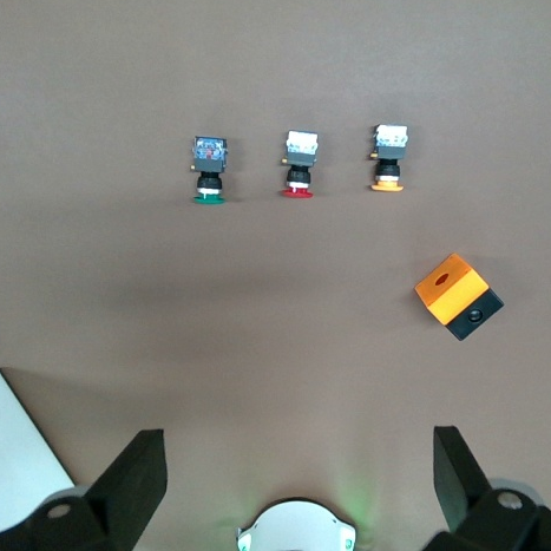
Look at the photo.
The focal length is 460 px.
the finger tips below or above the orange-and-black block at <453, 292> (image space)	Below.
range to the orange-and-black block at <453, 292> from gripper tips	414 millimeters.
